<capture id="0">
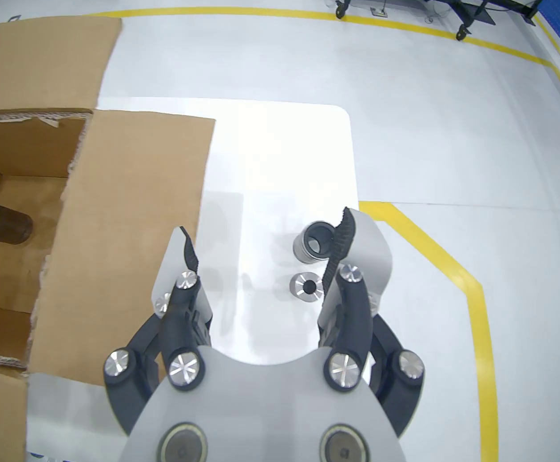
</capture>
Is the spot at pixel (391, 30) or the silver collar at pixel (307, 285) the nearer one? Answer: silver collar at pixel (307, 285)
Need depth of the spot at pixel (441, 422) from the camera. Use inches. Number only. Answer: 31.2
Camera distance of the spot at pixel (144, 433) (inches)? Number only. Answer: 1.8
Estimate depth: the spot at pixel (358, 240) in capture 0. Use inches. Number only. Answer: 3.6
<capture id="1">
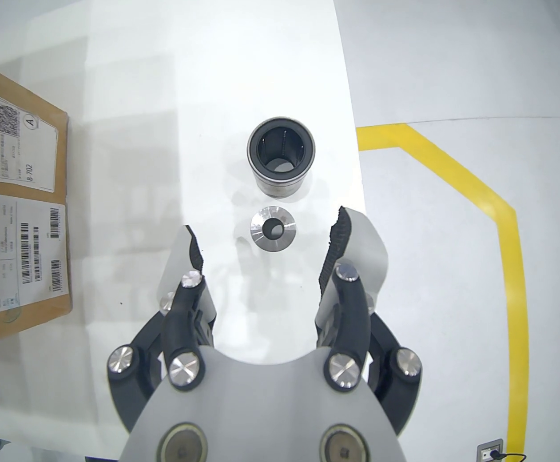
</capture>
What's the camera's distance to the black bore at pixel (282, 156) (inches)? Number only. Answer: 8.7
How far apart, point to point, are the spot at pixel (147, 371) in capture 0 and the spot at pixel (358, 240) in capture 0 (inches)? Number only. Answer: 3.6
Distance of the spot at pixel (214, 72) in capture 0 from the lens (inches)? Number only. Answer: 44.2
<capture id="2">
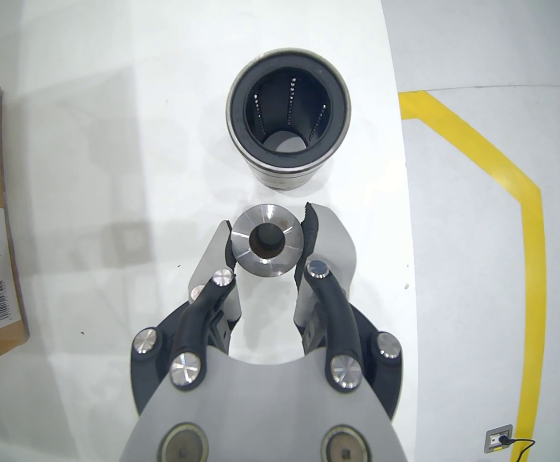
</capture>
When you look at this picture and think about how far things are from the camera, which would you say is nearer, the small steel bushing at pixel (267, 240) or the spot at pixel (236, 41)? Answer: small steel bushing at pixel (267, 240)
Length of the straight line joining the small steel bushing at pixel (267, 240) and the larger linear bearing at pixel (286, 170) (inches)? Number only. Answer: 1.4
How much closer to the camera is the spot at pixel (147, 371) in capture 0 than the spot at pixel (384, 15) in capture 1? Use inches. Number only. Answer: 30.5
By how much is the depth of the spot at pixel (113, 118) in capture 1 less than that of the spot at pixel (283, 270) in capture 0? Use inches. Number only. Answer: 4.0
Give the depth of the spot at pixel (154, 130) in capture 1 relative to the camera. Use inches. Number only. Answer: 8.9
